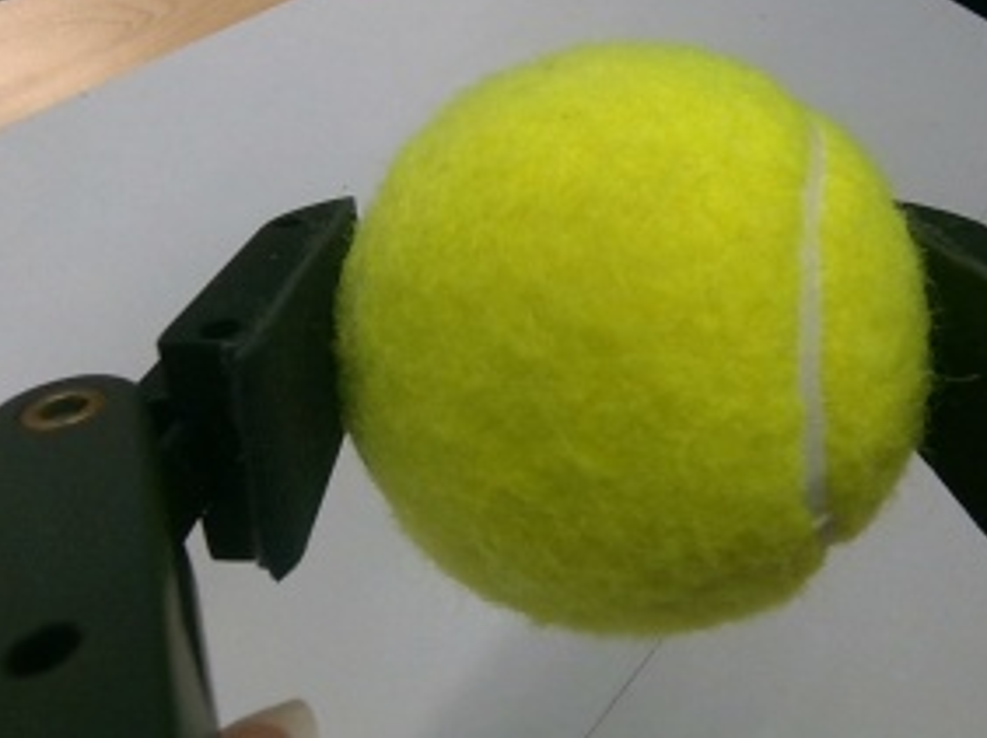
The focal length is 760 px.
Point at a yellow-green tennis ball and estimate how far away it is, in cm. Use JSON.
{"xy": [635, 309], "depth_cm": 7.1}
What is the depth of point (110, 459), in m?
0.066
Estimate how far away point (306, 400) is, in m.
0.089
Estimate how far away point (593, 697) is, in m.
0.211
